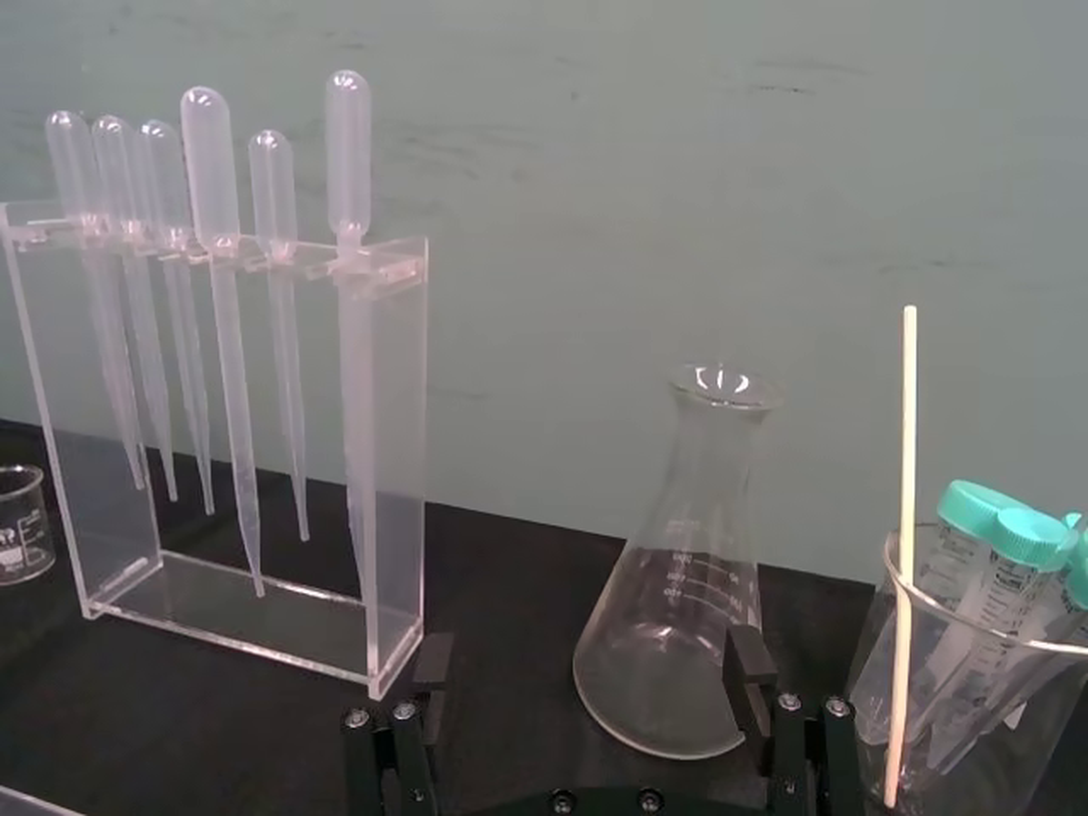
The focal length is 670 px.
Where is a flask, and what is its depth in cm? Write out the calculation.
Location: (680, 580)
Edges: (650, 754), (709, 364)
Size in pixels = sqrt((709 - 650)**2 + (754 - 364)**2) = 394 px
True size ~ 15.7 cm
Depth = focal length * true size / size in pixels = 670 * 15.7 / 394 = 26.7 cm
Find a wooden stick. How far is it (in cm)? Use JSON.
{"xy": [905, 543], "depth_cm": 25.1}
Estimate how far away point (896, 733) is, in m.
0.238
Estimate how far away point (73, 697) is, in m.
0.272
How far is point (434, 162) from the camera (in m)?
0.619
